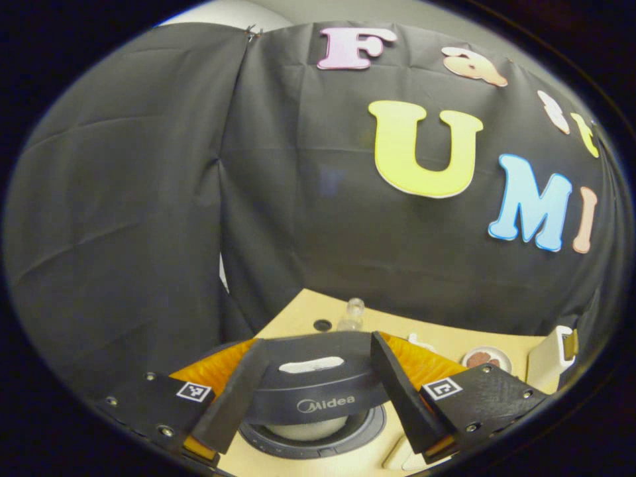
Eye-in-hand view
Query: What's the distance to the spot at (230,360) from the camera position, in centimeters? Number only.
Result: 10.4
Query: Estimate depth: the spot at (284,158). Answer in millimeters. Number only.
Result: 682
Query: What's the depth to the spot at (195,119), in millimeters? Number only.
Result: 560
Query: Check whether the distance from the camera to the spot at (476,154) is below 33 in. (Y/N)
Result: Y
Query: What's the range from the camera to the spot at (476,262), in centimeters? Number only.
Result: 58.1
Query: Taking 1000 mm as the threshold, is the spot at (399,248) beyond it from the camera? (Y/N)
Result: N
